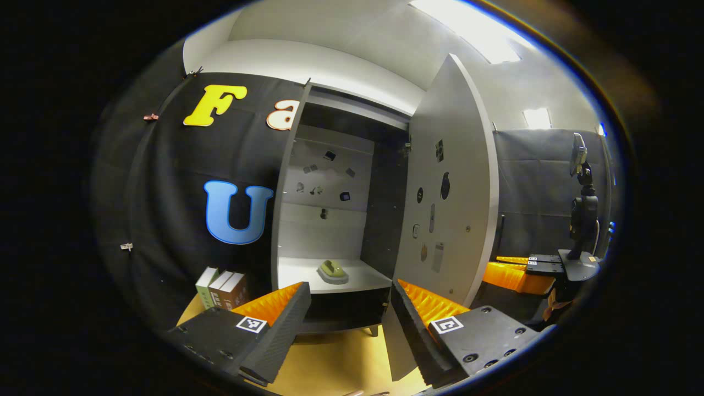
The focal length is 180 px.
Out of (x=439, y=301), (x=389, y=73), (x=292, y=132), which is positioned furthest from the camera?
(x=389, y=73)

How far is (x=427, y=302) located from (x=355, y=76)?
1573mm

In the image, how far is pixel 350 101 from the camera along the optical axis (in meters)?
0.474

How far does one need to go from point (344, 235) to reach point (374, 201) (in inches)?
8.01

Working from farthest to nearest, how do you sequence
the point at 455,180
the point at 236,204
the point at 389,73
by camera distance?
the point at 389,73, the point at 236,204, the point at 455,180

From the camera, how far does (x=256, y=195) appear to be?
73.2 cm

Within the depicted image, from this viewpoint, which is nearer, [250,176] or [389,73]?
[250,176]

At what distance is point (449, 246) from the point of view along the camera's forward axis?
282 mm

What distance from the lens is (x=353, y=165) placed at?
2.490 feet

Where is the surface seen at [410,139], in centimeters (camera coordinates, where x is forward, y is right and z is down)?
(52.8, 19.8, -23.0)

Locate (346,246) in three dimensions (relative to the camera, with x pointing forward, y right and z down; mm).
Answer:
(736, -18, 224)

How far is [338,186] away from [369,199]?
0.151 meters

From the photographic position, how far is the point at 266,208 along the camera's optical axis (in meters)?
0.759

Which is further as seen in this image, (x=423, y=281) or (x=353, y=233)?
(x=353, y=233)

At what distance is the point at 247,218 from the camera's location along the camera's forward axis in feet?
2.307

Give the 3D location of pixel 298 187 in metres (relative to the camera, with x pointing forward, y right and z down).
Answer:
(0.673, -0.206, -0.057)

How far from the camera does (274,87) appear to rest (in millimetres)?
756

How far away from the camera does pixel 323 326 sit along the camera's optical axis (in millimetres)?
420

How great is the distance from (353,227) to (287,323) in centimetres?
66.5

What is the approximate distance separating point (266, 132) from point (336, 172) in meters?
0.443

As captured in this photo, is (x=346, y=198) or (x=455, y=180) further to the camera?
(x=346, y=198)

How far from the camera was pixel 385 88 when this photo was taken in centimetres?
121.5

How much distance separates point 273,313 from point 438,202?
36.4cm
